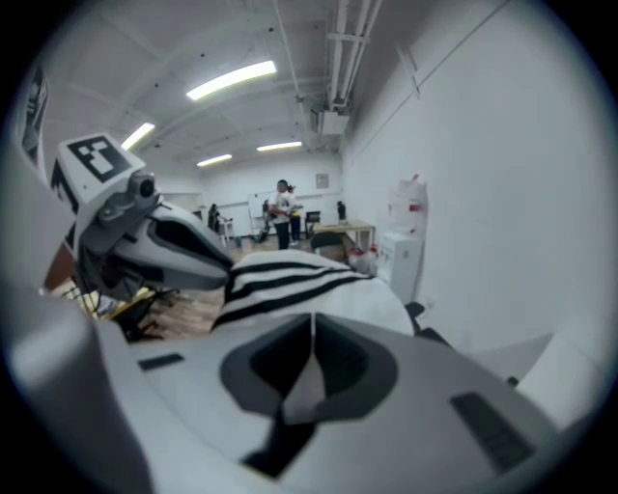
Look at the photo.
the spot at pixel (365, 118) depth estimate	194.6 cm.
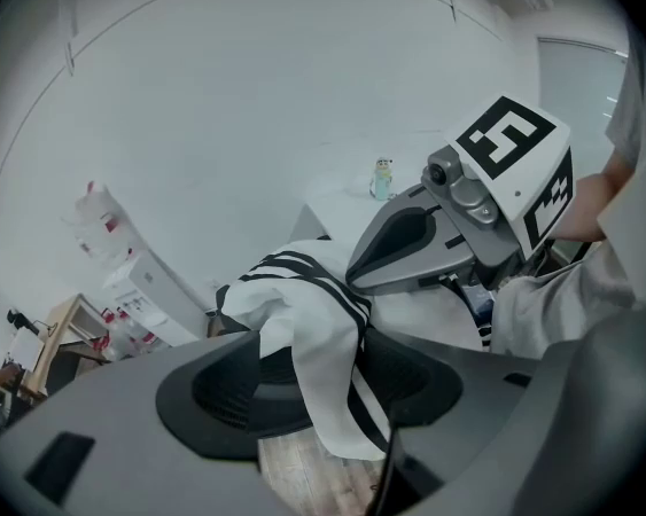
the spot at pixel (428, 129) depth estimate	93.6 cm.
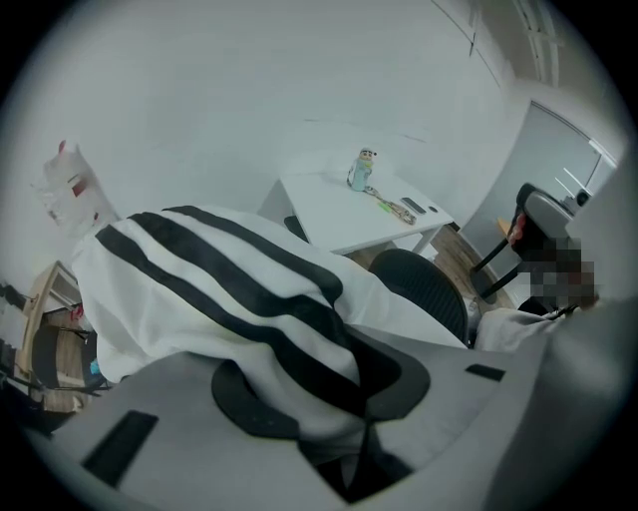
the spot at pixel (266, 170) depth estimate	74.0 cm.
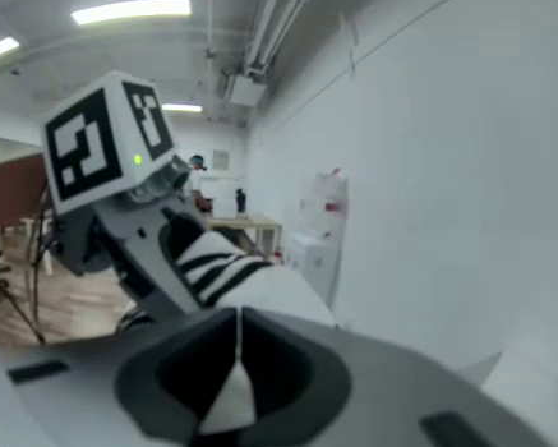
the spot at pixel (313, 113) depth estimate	173.5 cm.
